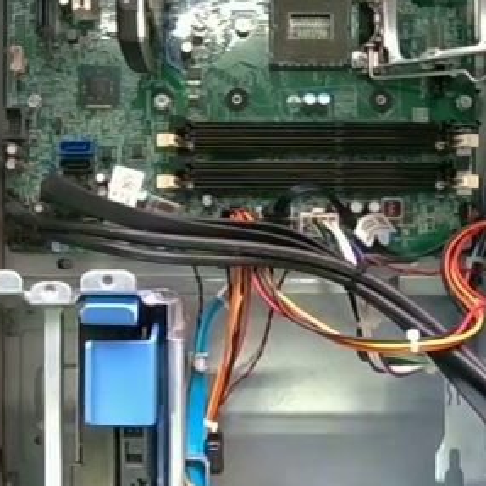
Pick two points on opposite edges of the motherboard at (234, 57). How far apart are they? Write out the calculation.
Actual size ≈ 21.3 cm
Endpoints: (7, 57), (417, 57)
Size in pixels = 417 − 7 = 410 px
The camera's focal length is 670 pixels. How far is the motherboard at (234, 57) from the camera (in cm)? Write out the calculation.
Depth = focal length × actual size / size in pixels = 670 × 21.3 / 410 = 34.8 cm
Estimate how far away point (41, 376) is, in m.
0.36
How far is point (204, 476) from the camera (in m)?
0.27
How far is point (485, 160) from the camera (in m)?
0.35
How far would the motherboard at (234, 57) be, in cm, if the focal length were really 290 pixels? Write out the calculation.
Depth = focal length × actual size / size in pixels = 290 × 21.3 / 410 = 15.1 cm
